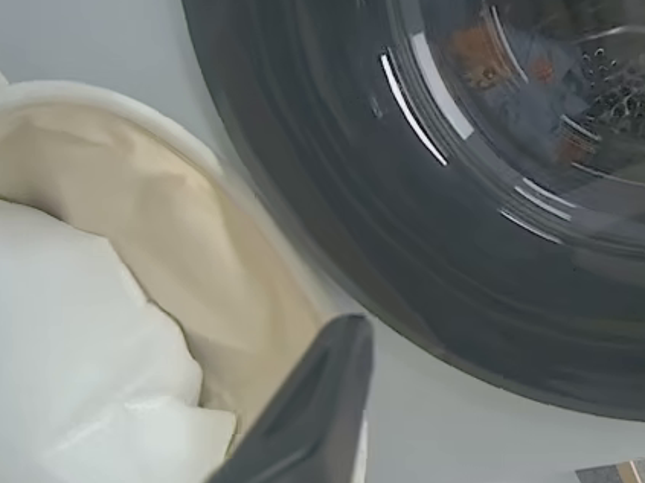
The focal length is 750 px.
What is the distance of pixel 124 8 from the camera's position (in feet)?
1.584

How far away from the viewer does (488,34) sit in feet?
1.480

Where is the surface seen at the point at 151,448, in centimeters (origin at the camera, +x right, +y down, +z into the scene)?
(-9.9, 12.7, 49.4)

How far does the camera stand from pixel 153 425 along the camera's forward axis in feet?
1.633

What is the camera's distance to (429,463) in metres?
0.560

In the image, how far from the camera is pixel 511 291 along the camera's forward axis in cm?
42.8

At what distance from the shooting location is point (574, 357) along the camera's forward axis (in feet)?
1.366

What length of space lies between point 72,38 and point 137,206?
115 millimetres

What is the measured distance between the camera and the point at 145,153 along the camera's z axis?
0.448 m

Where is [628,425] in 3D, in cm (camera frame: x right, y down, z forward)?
(19.9, 12.5, 46.2)

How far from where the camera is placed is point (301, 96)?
420 mm

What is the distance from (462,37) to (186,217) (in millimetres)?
197

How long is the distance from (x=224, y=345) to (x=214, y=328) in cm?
1.4

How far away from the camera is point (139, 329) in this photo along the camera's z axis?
0.518 metres

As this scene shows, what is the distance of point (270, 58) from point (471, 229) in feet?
0.468

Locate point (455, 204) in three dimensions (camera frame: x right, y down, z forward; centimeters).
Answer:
(7.5, -2.1, 43.2)

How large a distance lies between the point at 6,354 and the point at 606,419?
35.3cm

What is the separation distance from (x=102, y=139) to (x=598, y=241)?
277mm
